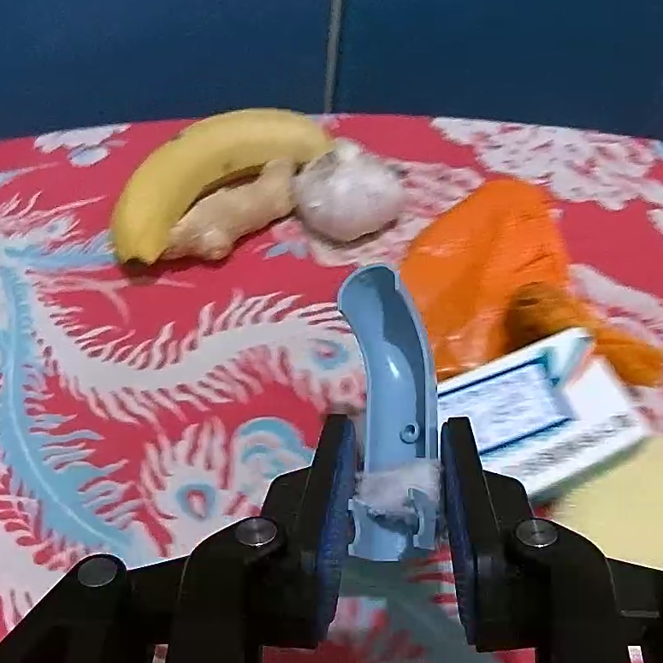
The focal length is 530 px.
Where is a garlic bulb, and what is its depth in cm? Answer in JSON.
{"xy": [346, 202], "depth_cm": 24.7}
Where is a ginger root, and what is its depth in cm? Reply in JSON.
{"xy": [235, 223], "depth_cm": 24.3}
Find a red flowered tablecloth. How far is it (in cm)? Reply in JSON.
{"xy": [13, 394], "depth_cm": 17.4}
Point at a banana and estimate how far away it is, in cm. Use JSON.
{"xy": [210, 180], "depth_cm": 26.3}
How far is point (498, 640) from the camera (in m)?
0.07
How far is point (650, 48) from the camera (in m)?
0.59
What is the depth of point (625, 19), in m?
0.55
